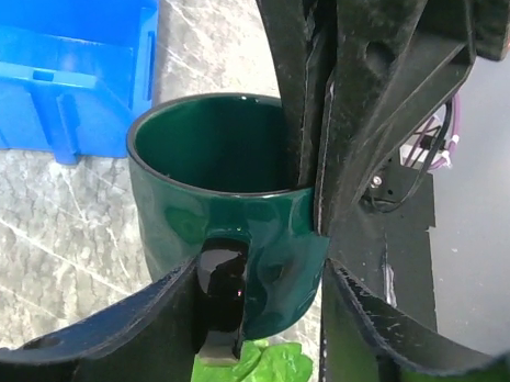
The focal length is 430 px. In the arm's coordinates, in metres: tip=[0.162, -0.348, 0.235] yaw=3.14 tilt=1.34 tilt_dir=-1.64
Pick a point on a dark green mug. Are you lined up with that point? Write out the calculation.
Dark green mug: at (210, 159)
Going straight down, the gripper lands at: (257, 276)
Offset right in the image ≈ -0.018 m
Offset up in the image ≈ 0.071 m
Image right, in the arm's axes = (cos(yaw), sin(yaw)) = (cos(3.14), sin(3.14)) = (-1.000, 0.002)
Image up, in the arm's axes = (-sin(yaw), cos(yaw)) = (-0.002, -1.000)
Move = offset right · image right + offset up · image up = -0.018 · (-1.000, 0.002) + 0.071 · (-0.002, -1.000) = (0.018, -0.071) m
Target = tip + move = (0.162, -0.348) + (0.018, -0.071) = (0.180, -0.419) m
Distance to move = √(0.018² + (-0.071)²) = 0.073 m
Lined up (within 0.02 m)? 0.073 ≥ 0.02, so no
